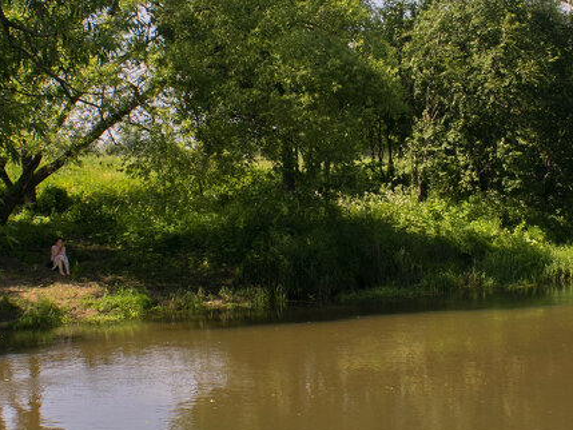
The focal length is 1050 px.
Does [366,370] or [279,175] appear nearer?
[366,370]

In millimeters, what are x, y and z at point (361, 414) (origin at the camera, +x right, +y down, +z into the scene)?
(916, 2423, 12692)

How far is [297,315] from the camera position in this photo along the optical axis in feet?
70.6

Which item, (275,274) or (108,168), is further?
(108,168)

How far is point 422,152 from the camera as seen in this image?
28.4 m

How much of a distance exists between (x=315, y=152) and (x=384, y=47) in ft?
13.8

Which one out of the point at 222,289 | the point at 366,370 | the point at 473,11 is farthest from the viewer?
the point at 473,11

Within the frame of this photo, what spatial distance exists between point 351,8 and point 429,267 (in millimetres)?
6776

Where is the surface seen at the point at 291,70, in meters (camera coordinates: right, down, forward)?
(0.13, -3.17, 22.81)

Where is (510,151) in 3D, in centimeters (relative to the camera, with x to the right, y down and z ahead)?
(599, -169, 2756)

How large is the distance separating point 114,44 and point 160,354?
17.2 ft

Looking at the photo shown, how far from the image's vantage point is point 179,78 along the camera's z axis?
21859 millimetres

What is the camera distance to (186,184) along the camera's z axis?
73.6ft

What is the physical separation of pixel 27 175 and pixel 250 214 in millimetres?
5087

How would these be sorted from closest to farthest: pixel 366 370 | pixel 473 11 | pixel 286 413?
pixel 286 413 < pixel 366 370 < pixel 473 11

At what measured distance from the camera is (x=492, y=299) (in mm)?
22870

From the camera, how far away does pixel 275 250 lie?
23.6 meters

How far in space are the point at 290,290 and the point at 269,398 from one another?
1006 cm

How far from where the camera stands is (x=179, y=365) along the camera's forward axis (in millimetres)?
16328

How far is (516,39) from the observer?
27257mm

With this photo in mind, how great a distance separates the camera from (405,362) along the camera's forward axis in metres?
16.0

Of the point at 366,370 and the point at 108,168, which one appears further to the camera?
the point at 108,168

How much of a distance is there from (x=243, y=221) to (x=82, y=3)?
15043mm
